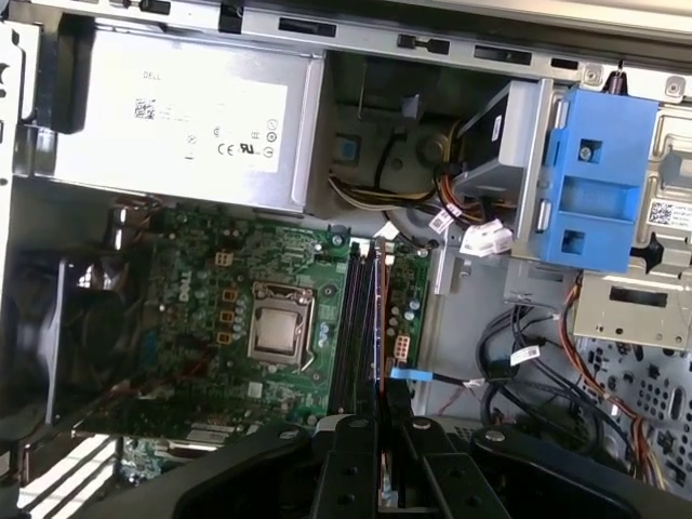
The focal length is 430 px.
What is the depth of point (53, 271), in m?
0.226
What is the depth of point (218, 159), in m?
0.213
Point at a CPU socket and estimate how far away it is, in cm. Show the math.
Location: (282, 308)
Endpoints: (279, 364), (286, 285)
Apparent size = √((286 − 279)² + (364 − 285)²) = 79 px
Real size ≈ 6.7 cm
Depth = focal length × real size / apparent size = 430 × 6.7 / 79 = 36.5 cm
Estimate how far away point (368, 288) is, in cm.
35.4
